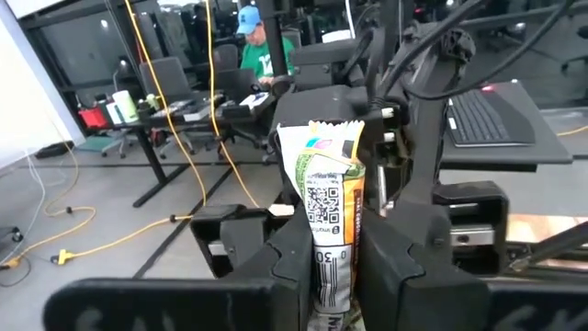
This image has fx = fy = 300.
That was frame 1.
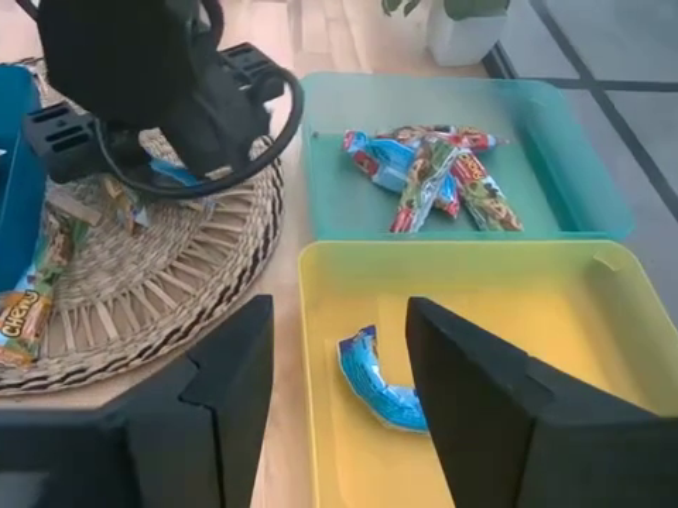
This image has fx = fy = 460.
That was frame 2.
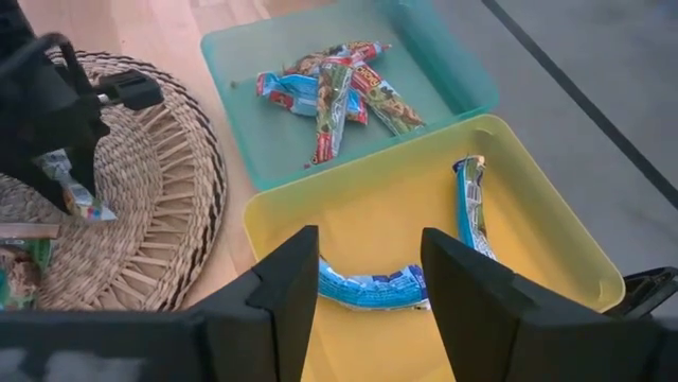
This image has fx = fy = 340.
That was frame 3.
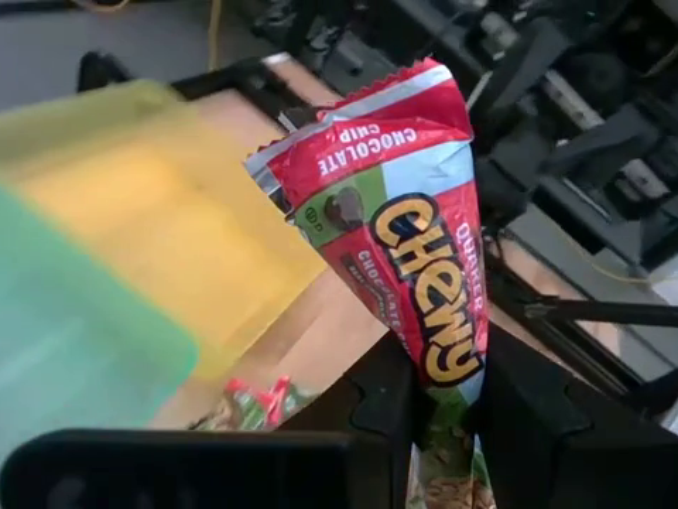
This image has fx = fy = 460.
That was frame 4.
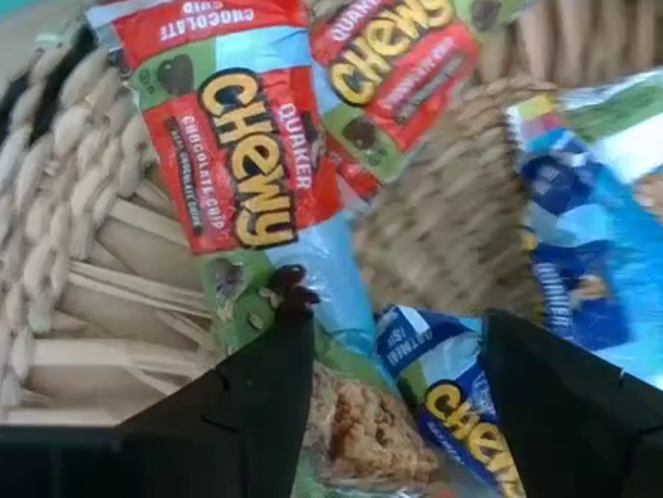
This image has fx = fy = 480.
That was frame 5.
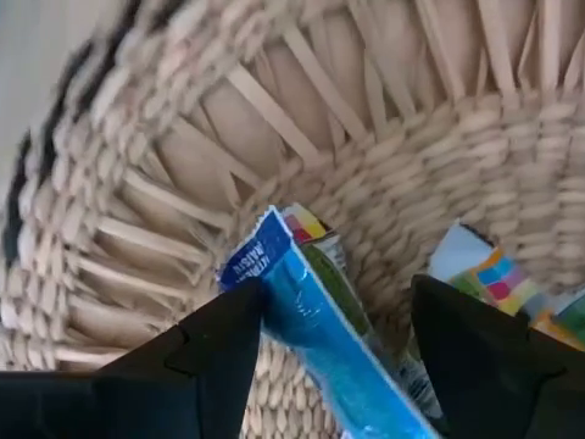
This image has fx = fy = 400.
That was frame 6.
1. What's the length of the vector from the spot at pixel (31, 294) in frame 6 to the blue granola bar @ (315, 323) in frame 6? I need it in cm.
~9 cm.
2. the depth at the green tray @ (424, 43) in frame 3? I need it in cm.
~41 cm.
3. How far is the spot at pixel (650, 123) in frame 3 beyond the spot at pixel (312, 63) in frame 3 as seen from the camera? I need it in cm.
~115 cm.
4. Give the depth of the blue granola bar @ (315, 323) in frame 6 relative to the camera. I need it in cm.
~9 cm.
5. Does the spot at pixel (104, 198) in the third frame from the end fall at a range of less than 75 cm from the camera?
Yes.
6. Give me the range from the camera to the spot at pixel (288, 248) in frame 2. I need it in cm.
~39 cm.
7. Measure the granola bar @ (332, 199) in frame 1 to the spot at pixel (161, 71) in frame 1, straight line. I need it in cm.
~385 cm.
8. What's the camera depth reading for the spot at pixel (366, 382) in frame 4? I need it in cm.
~7 cm.
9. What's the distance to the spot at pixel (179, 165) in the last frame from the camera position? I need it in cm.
~11 cm.
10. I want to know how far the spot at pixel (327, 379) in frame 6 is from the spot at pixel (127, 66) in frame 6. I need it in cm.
~9 cm.
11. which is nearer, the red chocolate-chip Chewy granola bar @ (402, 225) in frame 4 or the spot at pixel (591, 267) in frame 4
The red chocolate-chip Chewy granola bar @ (402, 225) in frame 4.
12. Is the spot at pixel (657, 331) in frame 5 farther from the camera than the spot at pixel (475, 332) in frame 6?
Yes.
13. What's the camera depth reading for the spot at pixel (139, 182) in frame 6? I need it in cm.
~11 cm.
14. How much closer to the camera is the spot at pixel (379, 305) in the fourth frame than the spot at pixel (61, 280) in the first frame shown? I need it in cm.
199 cm.
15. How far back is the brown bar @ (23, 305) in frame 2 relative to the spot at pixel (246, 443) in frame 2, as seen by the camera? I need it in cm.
~22 cm.
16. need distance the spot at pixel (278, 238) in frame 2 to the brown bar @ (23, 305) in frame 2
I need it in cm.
~20 cm.
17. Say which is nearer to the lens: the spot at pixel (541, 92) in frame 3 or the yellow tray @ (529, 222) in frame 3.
The yellow tray @ (529, 222) in frame 3.
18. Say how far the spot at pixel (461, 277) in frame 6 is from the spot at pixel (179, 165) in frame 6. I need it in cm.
~9 cm.
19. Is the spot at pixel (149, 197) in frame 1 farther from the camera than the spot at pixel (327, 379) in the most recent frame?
Yes.
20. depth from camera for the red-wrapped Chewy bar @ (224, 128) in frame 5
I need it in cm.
~9 cm.
